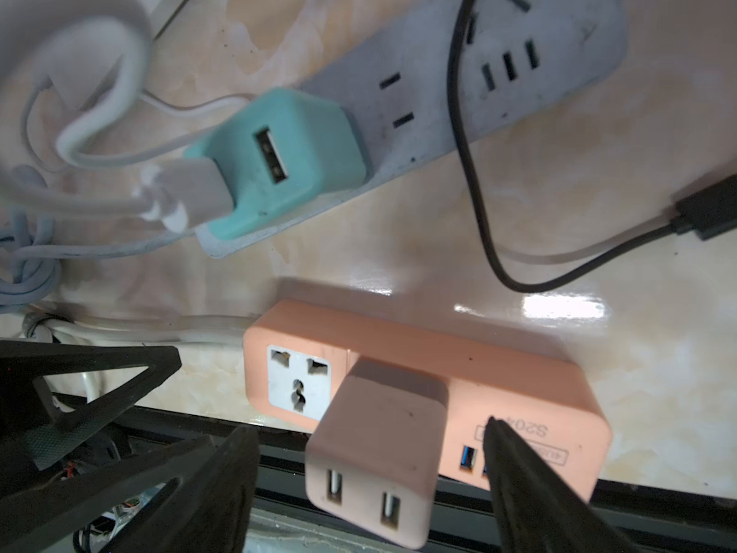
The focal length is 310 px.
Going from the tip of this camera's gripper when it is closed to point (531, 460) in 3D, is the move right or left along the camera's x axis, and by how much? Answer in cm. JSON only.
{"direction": "right", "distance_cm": 3.9}

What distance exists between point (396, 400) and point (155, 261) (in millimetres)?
184

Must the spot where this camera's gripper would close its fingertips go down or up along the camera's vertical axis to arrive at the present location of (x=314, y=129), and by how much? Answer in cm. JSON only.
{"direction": "up", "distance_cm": 8.4}

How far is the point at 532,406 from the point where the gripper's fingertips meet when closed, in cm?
6.9

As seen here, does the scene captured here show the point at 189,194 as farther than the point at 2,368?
No

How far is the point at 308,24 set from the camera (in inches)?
5.40

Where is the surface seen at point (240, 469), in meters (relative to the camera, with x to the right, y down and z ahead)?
(-0.035, 0.049, 0.086)

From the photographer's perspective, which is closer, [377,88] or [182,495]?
[182,495]

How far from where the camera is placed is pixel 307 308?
0.169m

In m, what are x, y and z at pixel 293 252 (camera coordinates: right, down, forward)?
(-0.042, -0.013, 0.172)

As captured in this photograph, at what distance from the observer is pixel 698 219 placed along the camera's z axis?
108 millimetres

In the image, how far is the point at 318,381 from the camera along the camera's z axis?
15.3cm

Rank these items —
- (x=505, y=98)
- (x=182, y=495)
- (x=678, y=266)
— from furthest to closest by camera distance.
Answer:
(x=678, y=266) → (x=505, y=98) → (x=182, y=495)

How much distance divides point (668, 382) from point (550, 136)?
0.112 metres

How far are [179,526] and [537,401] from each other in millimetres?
120

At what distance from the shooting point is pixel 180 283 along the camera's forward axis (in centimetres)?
20.5

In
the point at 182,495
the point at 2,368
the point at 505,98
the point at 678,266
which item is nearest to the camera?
the point at 182,495

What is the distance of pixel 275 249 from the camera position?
0.574 feet

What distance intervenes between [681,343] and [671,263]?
3.3 cm

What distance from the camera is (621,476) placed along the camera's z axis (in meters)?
0.152

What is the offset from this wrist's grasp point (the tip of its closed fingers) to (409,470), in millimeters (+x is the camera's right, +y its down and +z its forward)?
(11, 7, 0)

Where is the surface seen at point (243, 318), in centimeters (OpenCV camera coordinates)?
(-7.9, 2.5, 19.7)

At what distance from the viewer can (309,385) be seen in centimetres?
15.5

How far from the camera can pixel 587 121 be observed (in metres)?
0.117

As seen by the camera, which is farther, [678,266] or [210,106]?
[210,106]

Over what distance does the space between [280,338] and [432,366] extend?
7.3 centimetres

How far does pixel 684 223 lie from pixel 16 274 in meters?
0.376
